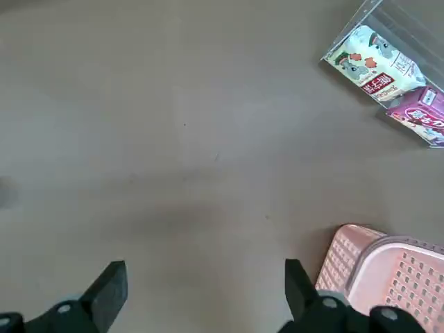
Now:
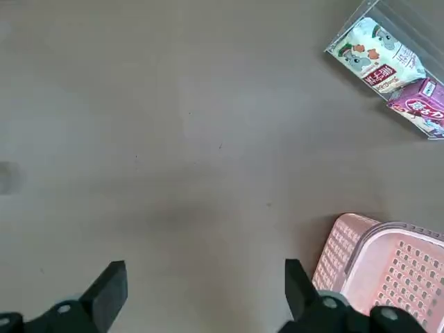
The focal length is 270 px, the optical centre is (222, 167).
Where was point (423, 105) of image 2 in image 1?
[423, 114]
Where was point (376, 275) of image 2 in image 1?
[379, 287]
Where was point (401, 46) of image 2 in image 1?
[399, 54]
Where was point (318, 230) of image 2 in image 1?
[318, 242]
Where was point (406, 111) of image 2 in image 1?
[406, 119]
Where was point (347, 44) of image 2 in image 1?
[344, 52]
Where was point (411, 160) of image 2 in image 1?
[412, 169]
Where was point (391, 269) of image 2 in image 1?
[395, 282]
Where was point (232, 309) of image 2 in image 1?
[231, 324]
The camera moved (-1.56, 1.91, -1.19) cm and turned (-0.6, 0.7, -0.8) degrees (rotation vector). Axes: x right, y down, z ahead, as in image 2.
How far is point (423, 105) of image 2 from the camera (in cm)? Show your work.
In image 1: (423, 114)
Lens distortion: small
Without the rotation = (423, 114) rotated by (0.6, -0.7, 0.8) degrees = (419, 114)
Shift in y = 114 − 105 = 9 px, too small to triangulate
Depth by eye ≈ 49.6 cm
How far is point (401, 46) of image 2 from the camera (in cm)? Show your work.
In image 1: (399, 54)
Lens distortion: small
Without the rotation = (399, 54) rotated by (0.6, -0.7, 0.8) degrees = (397, 54)
Shift in y = 54 − 46 = 8 px, too small to triangulate
Depth by eye ≈ 46.9 cm
